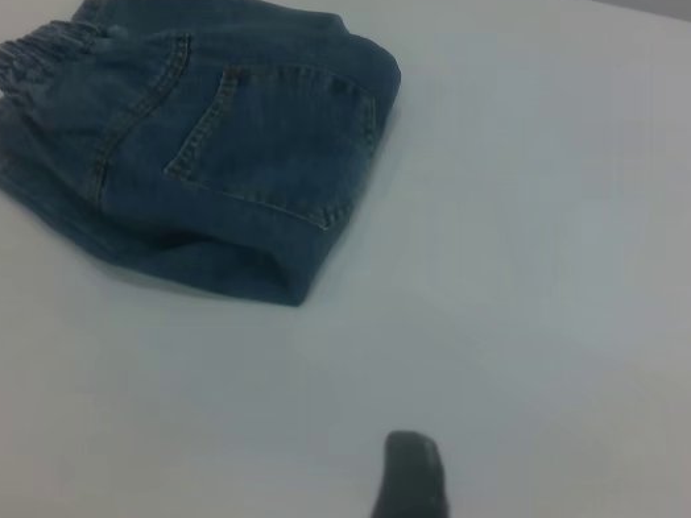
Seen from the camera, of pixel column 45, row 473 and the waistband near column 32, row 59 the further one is the waistband near column 32, row 59.
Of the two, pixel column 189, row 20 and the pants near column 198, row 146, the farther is pixel column 189, row 20.
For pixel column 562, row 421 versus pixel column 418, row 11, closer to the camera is pixel column 562, row 421.
